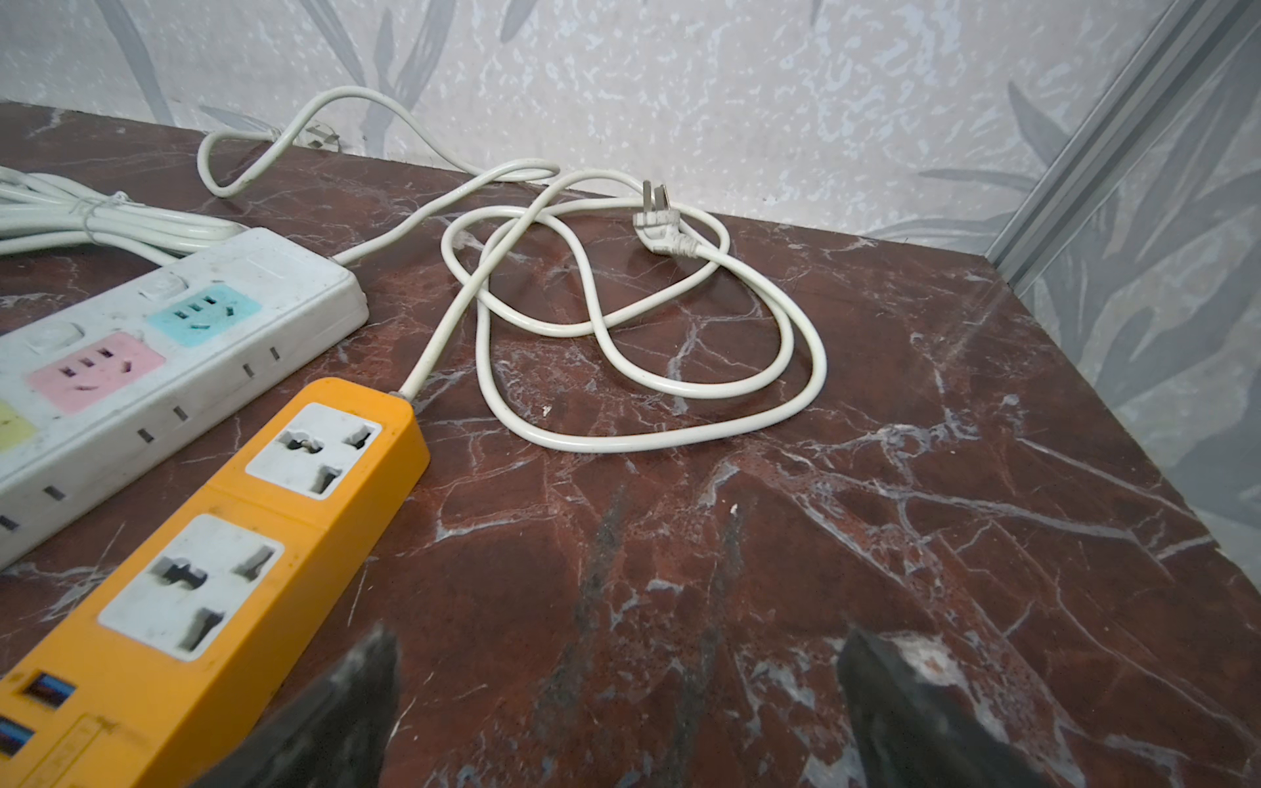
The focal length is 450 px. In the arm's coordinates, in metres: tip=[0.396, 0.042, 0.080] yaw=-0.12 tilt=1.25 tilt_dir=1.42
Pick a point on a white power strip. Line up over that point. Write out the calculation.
White power strip: pixel (142, 365)
Going straight down, the gripper lands at: (587, 725)
Gap right in the image ≈ -0.190 m
Gap up in the image ≈ 0.109 m
Image right, in the arm's axes = (cos(yaw), sin(yaw)) = (cos(-0.12), sin(-0.12)) = (0.993, -0.120)
Image up, in the arm's axes = (-sin(yaw), cos(yaw)) = (0.120, 0.993)
Move = gap right × image right + gap up × image up = -0.190 × (0.993, -0.120) + 0.109 × (0.120, 0.993) = (-0.176, 0.131) m
Target = tip + move = (0.396, 0.042) + (-0.176, 0.131) = (0.220, 0.173) m
Length of the move = √((-0.176)² + 0.131²) = 0.219 m
Lined up before the move (within 0.02 m)? 0.219 ≥ 0.02, so no
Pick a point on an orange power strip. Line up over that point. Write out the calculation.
Orange power strip: pixel (151, 679)
Going straight down, the gripper lands at: (587, 725)
Gap right in the image ≈ -0.122 m
Gap up in the image ≈ 0.004 m
Image right, in the arm's axes = (cos(yaw), sin(yaw)) = (cos(-0.12), sin(-0.12)) = (0.993, -0.120)
Image up, in the arm's axes = (-sin(yaw), cos(yaw)) = (0.120, 0.993)
Move = gap right × image right + gap up × image up = -0.122 × (0.993, -0.120) + 0.004 × (0.120, 0.993) = (-0.121, 0.019) m
Target = tip + move = (0.396, 0.042) + (-0.121, 0.019) = (0.275, 0.061) m
Length of the move = √((-0.121)² + 0.019²) = 0.122 m
Lined up before the move (within 0.02 m)? 0.122 ≥ 0.02, so no
